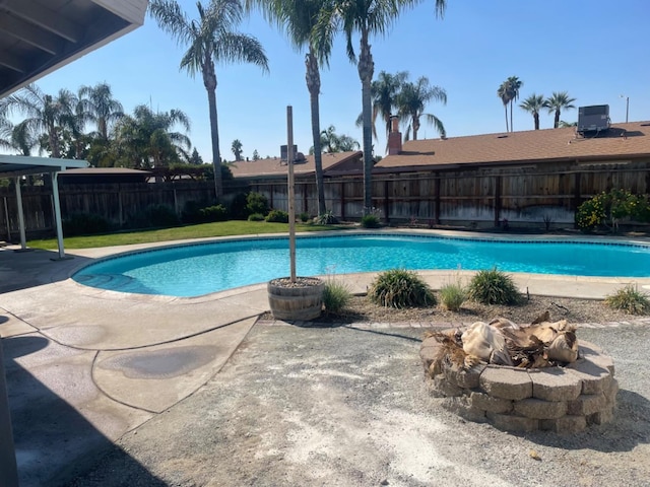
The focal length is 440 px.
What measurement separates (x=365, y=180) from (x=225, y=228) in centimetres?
674

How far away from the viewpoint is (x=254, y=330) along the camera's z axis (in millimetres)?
6082

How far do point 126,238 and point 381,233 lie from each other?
10.3 m

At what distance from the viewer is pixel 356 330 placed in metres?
6.04

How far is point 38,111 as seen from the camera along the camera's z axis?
33312 mm

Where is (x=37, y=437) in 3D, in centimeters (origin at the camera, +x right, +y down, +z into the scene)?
(-231, 156, 351)

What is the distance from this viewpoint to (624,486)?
2.76 metres

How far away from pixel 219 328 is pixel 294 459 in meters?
3.33

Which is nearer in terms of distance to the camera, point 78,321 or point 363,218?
point 78,321

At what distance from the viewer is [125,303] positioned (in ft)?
25.3

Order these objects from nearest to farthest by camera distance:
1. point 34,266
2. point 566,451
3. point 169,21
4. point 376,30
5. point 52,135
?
point 566,451 → point 34,266 → point 376,30 → point 169,21 → point 52,135

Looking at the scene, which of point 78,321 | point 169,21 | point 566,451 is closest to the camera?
point 566,451

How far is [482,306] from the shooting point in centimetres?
703

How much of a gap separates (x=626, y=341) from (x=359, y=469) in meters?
4.25

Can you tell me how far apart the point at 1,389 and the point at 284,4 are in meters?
19.9

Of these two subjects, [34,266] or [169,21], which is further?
[169,21]

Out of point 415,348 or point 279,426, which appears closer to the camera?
point 279,426

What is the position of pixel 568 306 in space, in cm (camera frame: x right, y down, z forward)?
(384, 100, 689)

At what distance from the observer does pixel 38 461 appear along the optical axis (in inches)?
126

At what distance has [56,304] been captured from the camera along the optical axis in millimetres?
7770

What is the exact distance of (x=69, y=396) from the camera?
4.23 meters

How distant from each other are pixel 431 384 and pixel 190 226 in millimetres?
19224

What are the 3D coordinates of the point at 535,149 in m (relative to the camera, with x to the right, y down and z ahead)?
(9.46, -4.22, 19.58)
